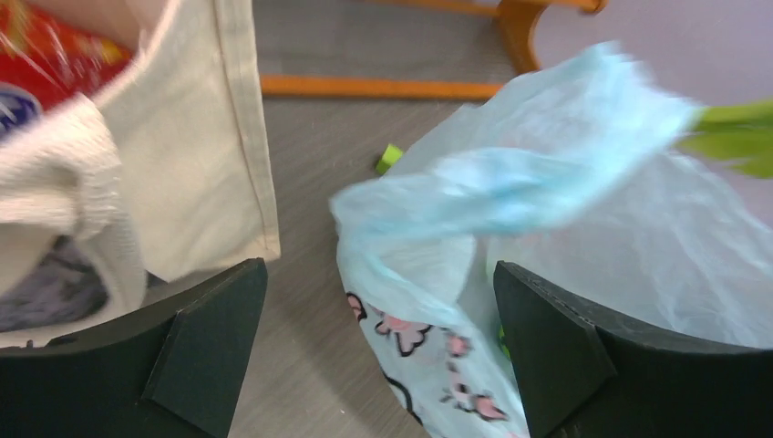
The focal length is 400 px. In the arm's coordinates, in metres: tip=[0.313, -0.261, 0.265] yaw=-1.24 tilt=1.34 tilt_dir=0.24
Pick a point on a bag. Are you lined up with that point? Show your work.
Bag: pixel (135, 171)
Where the gripper would land if it went straight down: (286, 353)
Error right in the picture: about -0.094 m
Error up in the picture: about 0.037 m
Picture right, in the arm's axes = (cos(yaw), sin(yaw)) = (cos(-1.24), sin(-1.24)) = (0.325, -0.946)
Picture up, in the arm's axes = (-sin(yaw), cos(yaw)) = (0.946, 0.325)
Move = error right * picture right + error up * picture up = -0.094 * (0.325, -0.946) + 0.037 * (0.946, 0.325) = (0.004, 0.101) m
New position = tip + move = (0.313, -0.261) + (0.004, 0.101) = (0.317, -0.160) m
Length of the move = sqrt(0.004^2 + 0.101^2) = 0.101 m
Lined up (within 0.02 m)? 0.101 >= 0.02, so no
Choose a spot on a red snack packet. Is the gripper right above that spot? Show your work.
Red snack packet: pixel (60, 61)
Where the gripper would land if it went straight down: (286, 353)
Error right in the picture: about -0.208 m
Error up in the picture: about 0.197 m
Picture right, in the arm's axes = (cos(yaw), sin(yaw)) = (cos(-1.24), sin(-1.24)) = (0.325, -0.946)
Picture up, in the arm's axes = (-sin(yaw), cos(yaw)) = (0.946, 0.325)
Move = error right * picture right + error up * picture up = -0.208 * (0.325, -0.946) + 0.197 * (0.946, 0.325) = (0.119, 0.261) m
New position = tip + move = (0.313, -0.261) + (0.119, 0.261) = (0.432, 0.000) m
Length of the move = sqrt(0.119^2 + 0.261^2) = 0.287 m
Lined up (within 0.02 m)? 0.287 >= 0.02, so no
